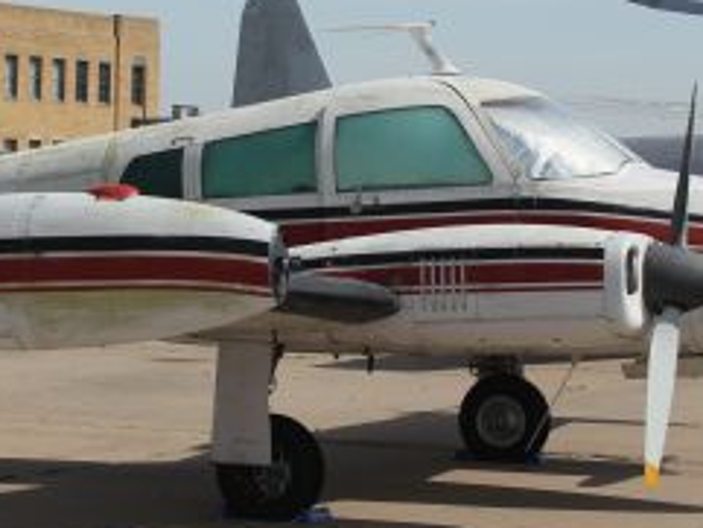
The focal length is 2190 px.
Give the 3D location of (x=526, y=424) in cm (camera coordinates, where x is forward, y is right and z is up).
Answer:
(1361, 108, -99)

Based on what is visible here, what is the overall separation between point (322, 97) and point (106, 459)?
10.1ft

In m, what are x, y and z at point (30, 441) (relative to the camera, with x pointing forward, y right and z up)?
(14.43, -2.12, -1.18)

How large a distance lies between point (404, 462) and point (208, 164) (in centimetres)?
265

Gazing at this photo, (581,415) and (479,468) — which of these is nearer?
(479,468)

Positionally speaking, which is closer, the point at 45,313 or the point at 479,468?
the point at 45,313

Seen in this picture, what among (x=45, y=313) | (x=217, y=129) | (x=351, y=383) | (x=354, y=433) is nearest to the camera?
(x=45, y=313)

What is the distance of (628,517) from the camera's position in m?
11.5

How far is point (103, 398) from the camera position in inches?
668

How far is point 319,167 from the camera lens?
462 inches

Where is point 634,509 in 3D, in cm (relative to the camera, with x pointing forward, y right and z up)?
(1179, 150, -130)

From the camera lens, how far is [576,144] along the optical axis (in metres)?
11.8

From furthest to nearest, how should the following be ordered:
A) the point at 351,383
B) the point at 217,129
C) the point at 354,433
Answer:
the point at 351,383 > the point at 354,433 > the point at 217,129

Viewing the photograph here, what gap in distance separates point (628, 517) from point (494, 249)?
173 cm

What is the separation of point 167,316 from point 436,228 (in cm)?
206

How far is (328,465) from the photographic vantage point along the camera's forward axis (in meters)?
13.6

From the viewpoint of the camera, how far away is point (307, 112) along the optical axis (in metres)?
11.8

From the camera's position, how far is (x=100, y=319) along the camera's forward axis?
32.2 feet

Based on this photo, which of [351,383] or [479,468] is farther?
[351,383]

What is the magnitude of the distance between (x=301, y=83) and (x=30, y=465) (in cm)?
405

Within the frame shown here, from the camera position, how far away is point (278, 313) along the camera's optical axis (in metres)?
10.7

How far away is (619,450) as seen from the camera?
1434 cm

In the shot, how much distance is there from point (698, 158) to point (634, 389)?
4.42 m
